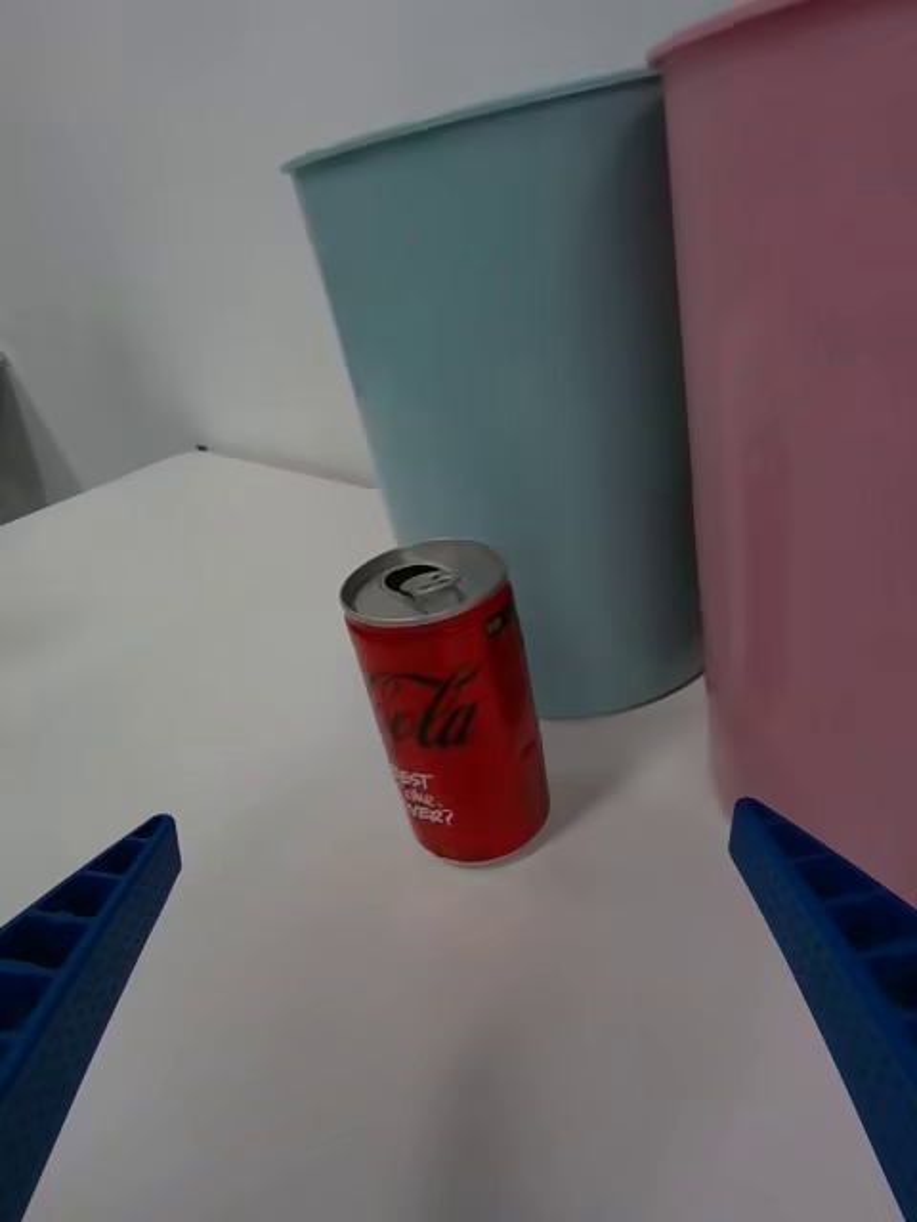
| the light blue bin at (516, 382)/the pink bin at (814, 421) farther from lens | The light blue bin |
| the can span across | 0.05 meters |
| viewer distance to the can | 0.22 meters |
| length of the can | 0.11 meters |
